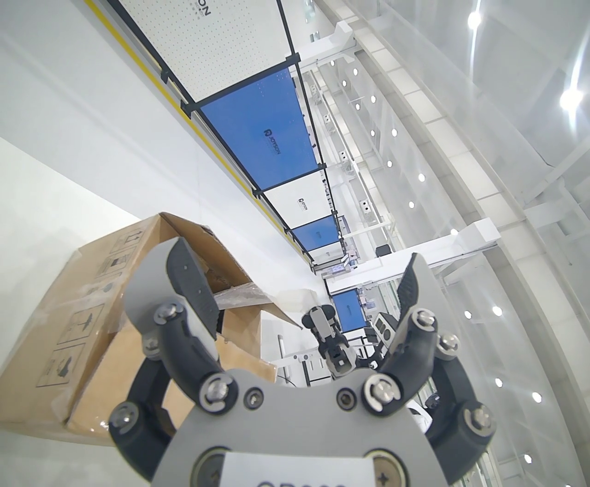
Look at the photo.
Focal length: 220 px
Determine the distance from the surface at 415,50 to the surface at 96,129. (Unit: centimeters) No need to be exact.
1178 centimeters
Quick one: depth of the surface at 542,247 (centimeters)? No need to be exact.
632 centimeters
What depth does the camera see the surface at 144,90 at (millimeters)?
1534 millimeters
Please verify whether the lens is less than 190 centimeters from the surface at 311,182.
no
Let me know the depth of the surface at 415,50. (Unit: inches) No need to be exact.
332 inches
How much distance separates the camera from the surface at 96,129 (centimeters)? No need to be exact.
106 centimeters
